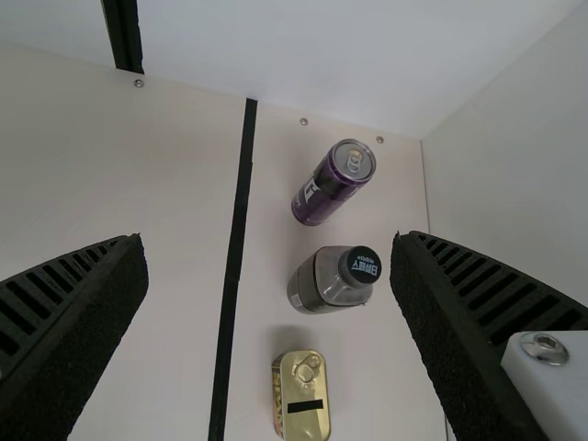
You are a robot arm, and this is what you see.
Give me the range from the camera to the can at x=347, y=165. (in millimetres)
Its depth is about 403 millimetres.
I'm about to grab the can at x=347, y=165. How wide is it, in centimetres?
It's about 5 centimetres across.
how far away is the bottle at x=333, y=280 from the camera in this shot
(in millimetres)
The depth is 365 millimetres.
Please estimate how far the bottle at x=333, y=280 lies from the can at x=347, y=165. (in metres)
0.13 metres
